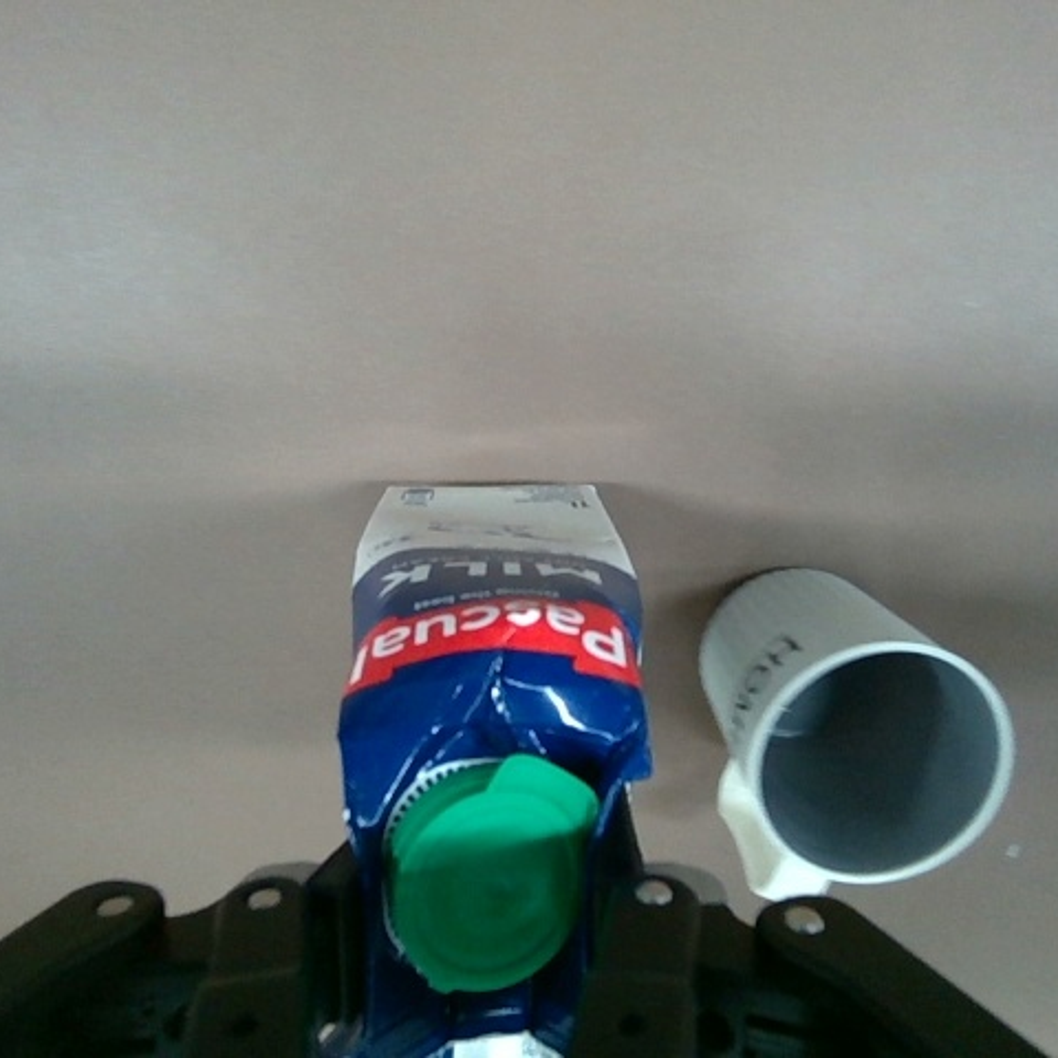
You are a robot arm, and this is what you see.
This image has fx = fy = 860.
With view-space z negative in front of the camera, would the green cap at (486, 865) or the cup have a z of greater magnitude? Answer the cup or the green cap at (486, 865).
the cup
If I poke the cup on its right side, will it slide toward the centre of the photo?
yes
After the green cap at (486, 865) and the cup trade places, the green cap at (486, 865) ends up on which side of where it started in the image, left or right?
right
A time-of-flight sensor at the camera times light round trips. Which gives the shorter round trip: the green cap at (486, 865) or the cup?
the green cap
